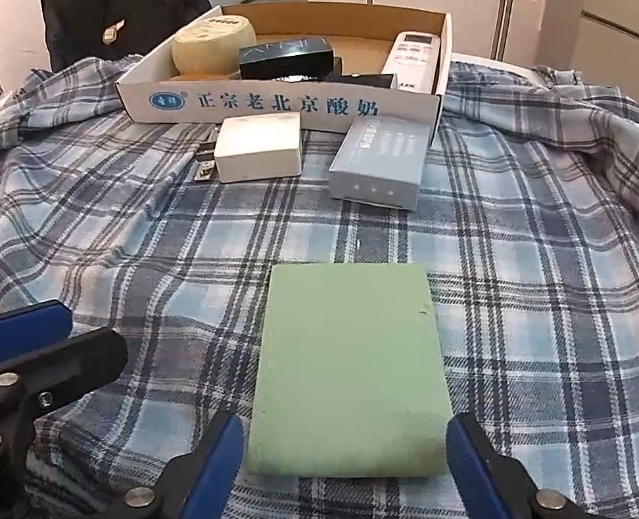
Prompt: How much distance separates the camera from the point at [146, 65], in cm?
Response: 29.2 cm.

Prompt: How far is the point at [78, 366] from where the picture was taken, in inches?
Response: 4.0 in.

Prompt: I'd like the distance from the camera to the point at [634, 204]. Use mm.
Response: 196 mm.

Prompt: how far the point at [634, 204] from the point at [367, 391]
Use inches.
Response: 8.2 in.

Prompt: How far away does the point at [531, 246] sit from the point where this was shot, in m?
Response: 0.189 m.

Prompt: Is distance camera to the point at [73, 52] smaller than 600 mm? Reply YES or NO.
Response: NO.

